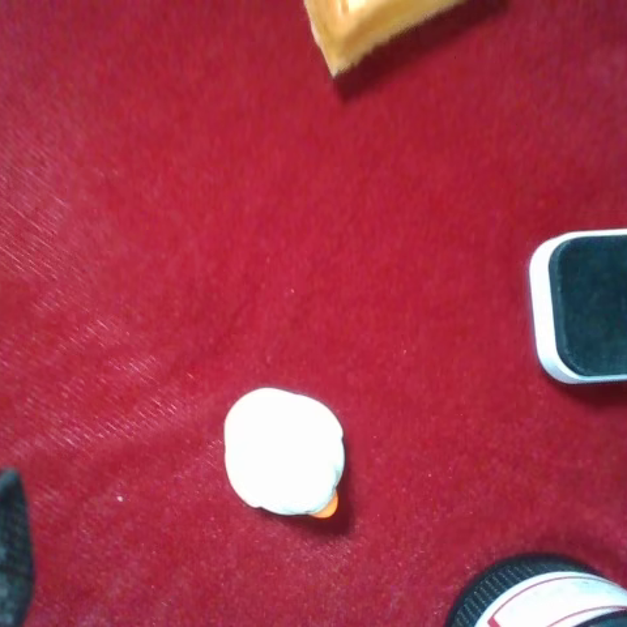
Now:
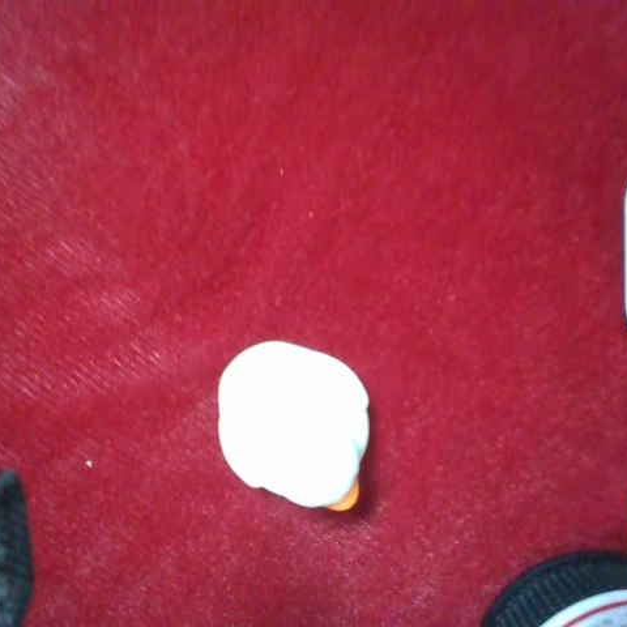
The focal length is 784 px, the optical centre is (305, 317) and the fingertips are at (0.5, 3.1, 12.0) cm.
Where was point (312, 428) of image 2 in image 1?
[299, 450]
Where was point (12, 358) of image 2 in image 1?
[58, 415]
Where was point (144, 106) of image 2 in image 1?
[162, 216]
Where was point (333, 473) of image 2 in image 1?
[317, 483]
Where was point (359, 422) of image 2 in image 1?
[336, 449]
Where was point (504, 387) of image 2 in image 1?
[450, 421]
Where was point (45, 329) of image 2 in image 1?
[85, 391]
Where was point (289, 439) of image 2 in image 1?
[281, 460]
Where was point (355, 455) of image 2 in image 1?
[334, 473]
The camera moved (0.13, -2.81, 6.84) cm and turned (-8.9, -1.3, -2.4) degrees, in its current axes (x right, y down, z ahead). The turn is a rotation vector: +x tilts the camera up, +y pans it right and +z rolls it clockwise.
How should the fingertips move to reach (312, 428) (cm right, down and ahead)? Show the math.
Match in image 1: (299, 450)
Lens distortion: small
Without the rotation = (299, 450) rotated by (8.9, 1.3, 2.4) degrees = (314, 327)
Parallax in y = 327 - 428 = -101 px
Pixels from centre = 327 - 317 = 10 px
Depth = (focal length * move down - pixels from centre * move ahead) / parallax = (784 * (-2.81) - 10 * 6.84) / (-101) = (-2203.04 - 68.4) / (-101) = -2271.44 / (-101) = 22.5 cm
Right of the camera = (x - centre x) * depth / focal length = (312 - 305) * 22.5 / 784 = 0.2 cm
Down from the camera = (y - centre y) * depth / focal length = (428 - 317) * 22.5 / 784 = 3.2 cm
Offset = (right, down, depth) - fingertips = (0.2, 3.2, 22.5) - (0.5, 3.1, 12.0) = (-0.3, 0.1, 10.5) cm
Between the fingers? no
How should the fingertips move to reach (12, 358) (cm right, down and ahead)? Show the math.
Match in image 1: (58, 415)
Lens distortion: small
Without the rotation = (58, 415) rotated by (8.9, 1.3, 2.4) degrees = (78, 283)
Parallax in y = 283 - 358 = -75 px
Pixels from centre = 283 - 317 = -34 px
Depth = (focal length * move down - pixels from centre * move ahead) / parallax = (784 * (-2.81) - (-34) * 6.84) / (-75) = (-2203.04 - (-232.56)) / (-75) = -1970.48 / (-75) = 26.3 cm
Right of the camera = (x - centre x) * depth / focal length = (12 - 305) * 26.3 / 784 = -9.8 cm
Down from the camera = (y - centre y) * depth / focal length = (358 - 317) * 26.3 / 784 = 1.4 cm
Offset = (right, down, depth) - fingertips = (-9.8, 1.4, 26.3) - (0.5, 3.1, 12.0) = (-10.3, -1.7, 14.3) cm
Between the fingers? no
